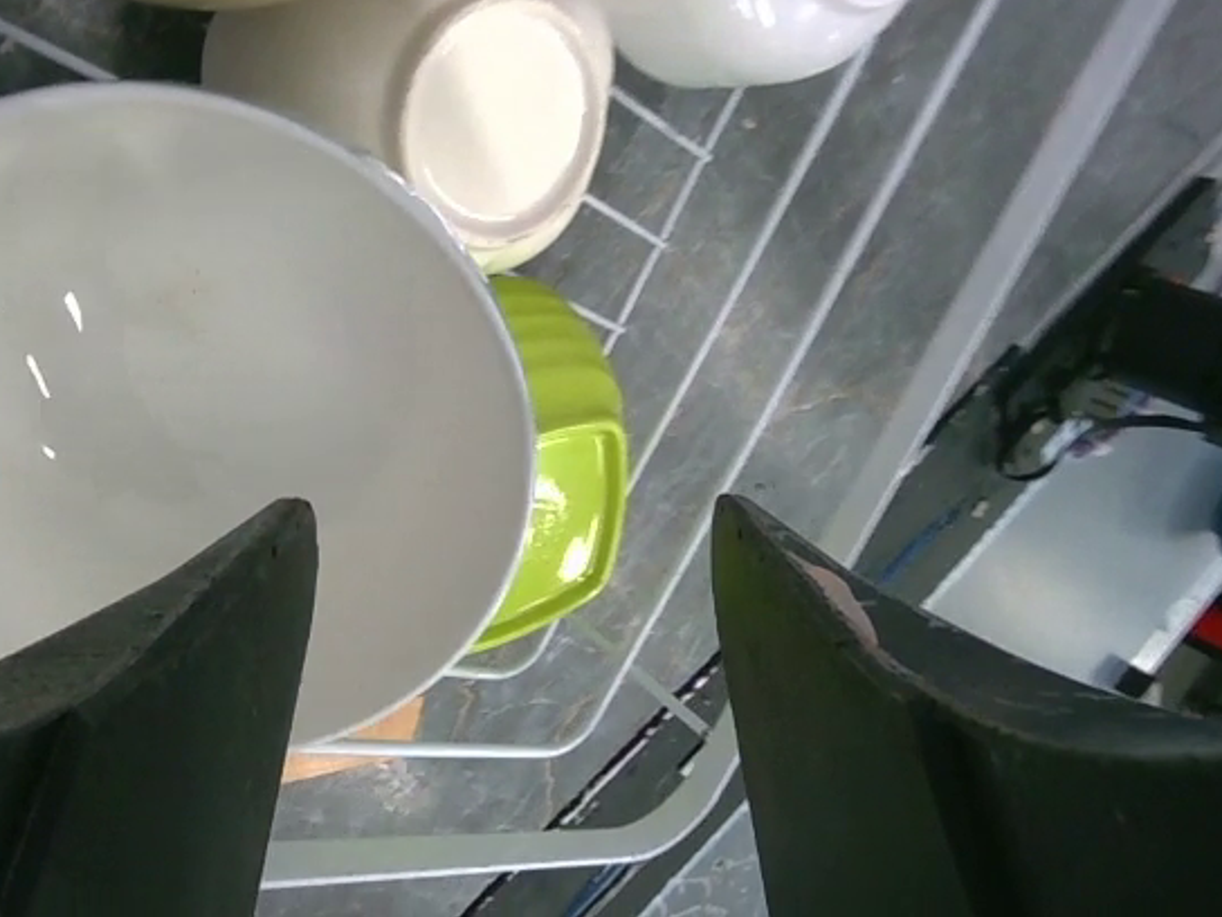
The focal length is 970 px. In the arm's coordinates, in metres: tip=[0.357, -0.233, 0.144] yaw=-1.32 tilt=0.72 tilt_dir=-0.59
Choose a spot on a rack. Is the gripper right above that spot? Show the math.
Rack: at (317, 861)
Going straight down, the gripper lands at: (386, 409)
Offset right in the picture: about -0.030 m
Offset up in the picture: about -0.080 m
Picture right, in the arm's axes = (cos(yaw), sin(yaw)) = (cos(-1.32), sin(-1.32)) = (0.248, -0.969)
Picture up, in the arm's axes = (-sin(yaw), cos(yaw)) = (0.969, 0.248)
Move = offset right * picture right + offset up * picture up = -0.030 * (0.248, -0.969) + (-0.080) * (0.969, 0.248) = (-0.085, 0.009) m
Goal = tip + move = (0.357, -0.233) + (-0.085, 0.009) = (0.272, -0.224) m
Length of the move = sqrt((-0.085)^2 + 0.009^2) = 0.085 m
Lined up (within 0.02 m)? 0.085 >= 0.02, so no
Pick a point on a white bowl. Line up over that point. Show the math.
White bowl: at (144, 318)
Going straight down, the gripper lands at: (386, 409)
Offset right in the picture: about -0.035 m
Offset up in the picture: about 0.017 m
Picture right, in the arm's axes = (cos(yaw), sin(yaw)) = (cos(-1.32), sin(-1.32)) = (0.248, -0.969)
Picture up, in the arm's axes = (-sin(yaw), cos(yaw)) = (0.969, 0.248)
Move = offset right * picture right + offset up * picture up = -0.035 * (0.248, -0.969) + 0.017 * (0.969, 0.248) = (0.008, 0.038) m
Goal = tip + move = (0.357, -0.233) + (0.008, 0.038) = (0.365, -0.195) m
Length of the move = sqrt(0.008^2 + 0.038^2) = 0.039 m
Lined up before the move (within 0.02 m)? 0.039 >= 0.02, so no
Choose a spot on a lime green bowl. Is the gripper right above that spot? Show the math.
Lime green bowl: at (573, 531)
Going straight down, the gripper lands at: (386, 409)
Offset right in the picture: about 0.061 m
Offset up in the picture: about -0.062 m
Picture right, in the arm's axes = (cos(yaw), sin(yaw)) = (cos(-1.32), sin(-1.32)) = (0.248, -0.969)
Picture up, in the arm's axes = (-sin(yaw), cos(yaw)) = (0.969, 0.248)
Move = offset right * picture right + offset up * picture up = 0.061 * (0.248, -0.969) + (-0.062) * (0.969, 0.248) = (-0.045, -0.074) m
Goal = tip + move = (0.357, -0.233) + (-0.045, -0.074) = (0.312, -0.307) m
Length of the move = sqrt((-0.045)^2 + (-0.074)^2) = 0.087 m
Lined up (within 0.02 m)? 0.087 >= 0.02, so no
